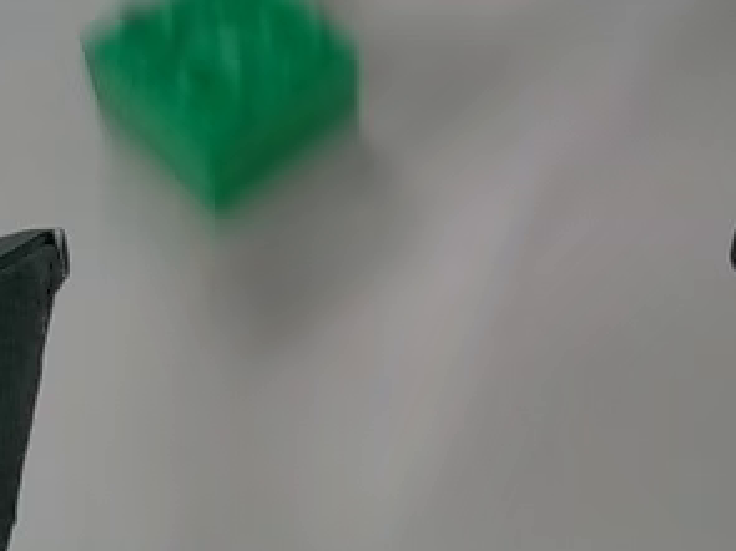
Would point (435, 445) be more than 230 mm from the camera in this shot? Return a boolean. False
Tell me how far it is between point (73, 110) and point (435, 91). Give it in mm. 63 mm
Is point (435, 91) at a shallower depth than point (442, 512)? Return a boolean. False
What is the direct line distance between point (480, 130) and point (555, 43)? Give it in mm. 25 mm
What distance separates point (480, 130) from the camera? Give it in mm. 170 mm
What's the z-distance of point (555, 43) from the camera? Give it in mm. 179 mm
